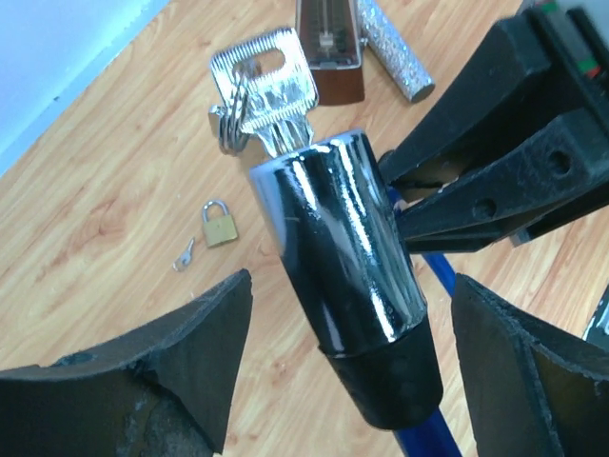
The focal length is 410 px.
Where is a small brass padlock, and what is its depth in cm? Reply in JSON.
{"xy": [221, 226], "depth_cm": 49.4}
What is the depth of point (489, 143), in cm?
16.1
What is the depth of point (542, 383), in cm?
7.7
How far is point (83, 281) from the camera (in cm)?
48.3
